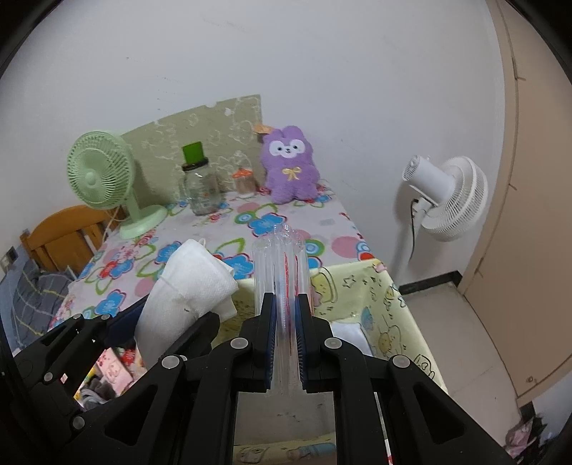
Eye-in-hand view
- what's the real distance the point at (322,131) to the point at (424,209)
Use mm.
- 391 millimetres
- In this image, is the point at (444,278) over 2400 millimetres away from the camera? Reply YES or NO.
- NO
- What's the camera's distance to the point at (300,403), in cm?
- 18 centimetres
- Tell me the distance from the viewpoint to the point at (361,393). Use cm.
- 5 centimetres
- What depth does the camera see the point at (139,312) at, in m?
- 0.12 metres
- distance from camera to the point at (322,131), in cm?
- 58 centimetres
